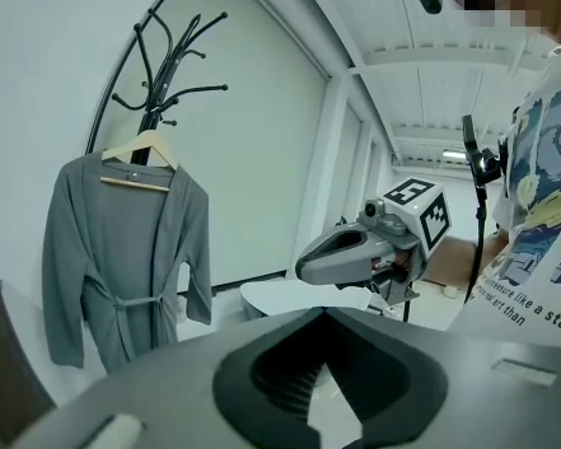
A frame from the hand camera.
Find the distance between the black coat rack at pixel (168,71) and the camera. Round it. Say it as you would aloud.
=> Fifty centimetres.
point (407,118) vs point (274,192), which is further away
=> Point (407,118).
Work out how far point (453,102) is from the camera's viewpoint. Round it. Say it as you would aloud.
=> One hundred fifty centimetres.
